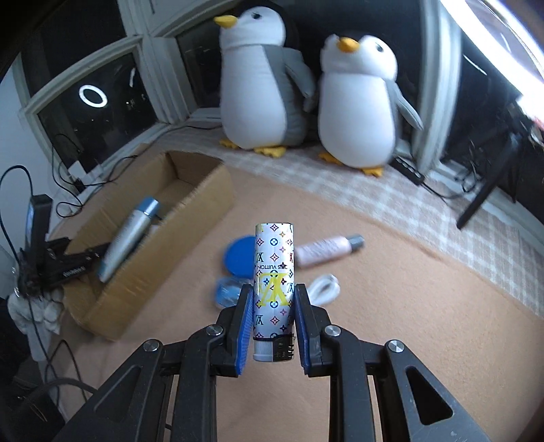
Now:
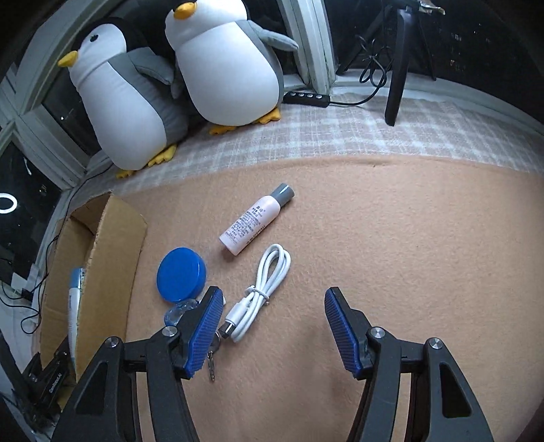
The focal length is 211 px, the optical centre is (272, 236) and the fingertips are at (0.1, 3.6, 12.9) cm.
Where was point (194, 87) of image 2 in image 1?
[327, 113]
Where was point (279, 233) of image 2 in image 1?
[338, 269]
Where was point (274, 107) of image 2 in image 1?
[380, 164]
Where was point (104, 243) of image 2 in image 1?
[199, 199]
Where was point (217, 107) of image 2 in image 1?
[336, 139]
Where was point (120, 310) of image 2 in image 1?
[176, 255]
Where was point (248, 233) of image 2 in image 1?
[318, 257]
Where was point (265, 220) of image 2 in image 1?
[335, 255]
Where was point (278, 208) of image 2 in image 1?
[349, 252]
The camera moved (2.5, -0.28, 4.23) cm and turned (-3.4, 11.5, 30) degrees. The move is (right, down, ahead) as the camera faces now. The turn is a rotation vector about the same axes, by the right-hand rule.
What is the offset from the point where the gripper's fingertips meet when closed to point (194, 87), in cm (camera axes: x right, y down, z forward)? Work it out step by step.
Match in image 1: (327, 113)
Lens distortion: too large to triangulate
Depth by eye ≈ 19.8 cm
Right of the camera ≈ -9.7 cm
Down from the camera ≈ -18.3 cm
Offset = (right, down, depth) - fingertips = (-9.7, -18.3, 19.8) - (0.1, 3.6, 12.9) = (-9.8, -21.9, 6.9) cm
Between the fingers? no
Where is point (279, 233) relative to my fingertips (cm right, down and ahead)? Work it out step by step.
Match in image 1: (338, 269)
Lens distortion: too large to triangulate
Depth by eye ≈ 17.0 cm
Right of the camera = (x - centre x) × depth / focal length = (279 - 272) × 17.0 / 211 = 0.6 cm
Down from the camera = (y - centre y) × depth / focal length = (233 - 236) × 17.0 / 211 = -0.2 cm
Offset = (right, down, depth) - fingertips = (0.6, -0.2, 17.0) - (0.1, 3.6, 12.9) = (0.5, -3.8, 4.1) cm
Between the fingers? no
